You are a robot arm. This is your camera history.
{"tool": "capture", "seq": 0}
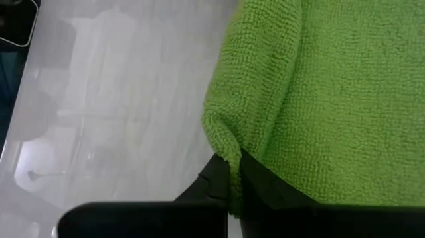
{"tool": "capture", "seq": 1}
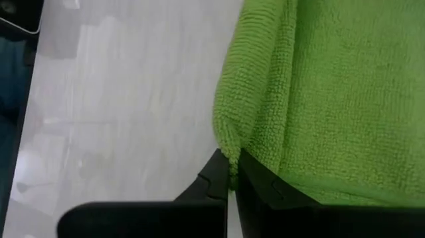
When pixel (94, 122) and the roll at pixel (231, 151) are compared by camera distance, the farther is pixel (94, 122).
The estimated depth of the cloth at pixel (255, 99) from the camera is 4.1 inches.
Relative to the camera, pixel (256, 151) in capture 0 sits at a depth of 4.2 inches.
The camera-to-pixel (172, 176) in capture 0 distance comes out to 5.1 inches.
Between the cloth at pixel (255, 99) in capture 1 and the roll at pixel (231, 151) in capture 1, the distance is 1.1 inches.
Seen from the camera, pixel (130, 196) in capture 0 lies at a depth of 5.3 inches.
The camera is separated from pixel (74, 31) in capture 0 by 6.9 inches.
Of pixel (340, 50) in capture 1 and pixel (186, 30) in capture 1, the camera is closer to pixel (340, 50) in capture 1.
